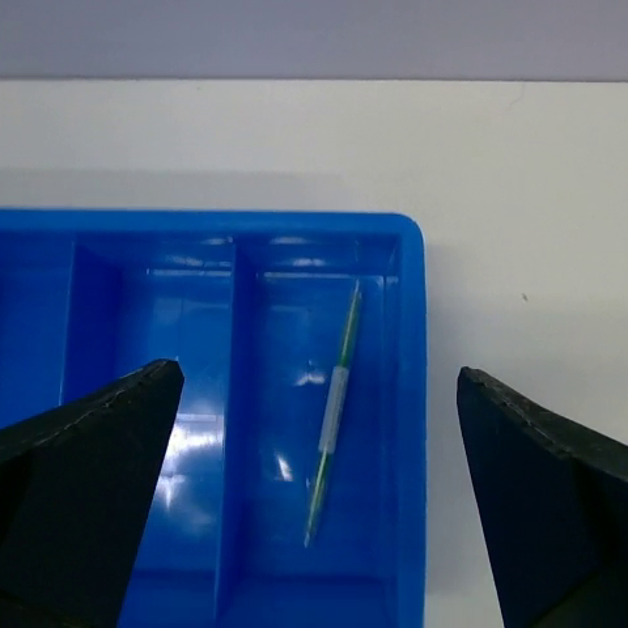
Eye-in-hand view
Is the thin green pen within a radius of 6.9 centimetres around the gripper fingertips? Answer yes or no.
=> No
